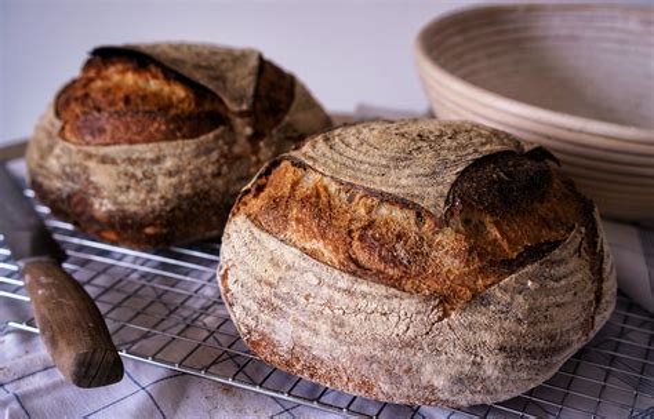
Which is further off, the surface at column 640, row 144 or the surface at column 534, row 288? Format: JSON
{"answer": "surface at column 640, row 144"}
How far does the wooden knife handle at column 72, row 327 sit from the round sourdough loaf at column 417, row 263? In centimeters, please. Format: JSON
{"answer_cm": 18.5}
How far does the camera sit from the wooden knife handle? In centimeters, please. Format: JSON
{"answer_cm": 56.5}
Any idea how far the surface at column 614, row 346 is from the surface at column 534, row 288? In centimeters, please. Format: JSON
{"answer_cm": 10.8}
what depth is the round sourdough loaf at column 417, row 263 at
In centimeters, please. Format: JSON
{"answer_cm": 55.4}
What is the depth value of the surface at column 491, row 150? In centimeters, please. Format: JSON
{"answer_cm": 59.5}
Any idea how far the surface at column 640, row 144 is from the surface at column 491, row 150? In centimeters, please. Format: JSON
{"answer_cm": 10.6}
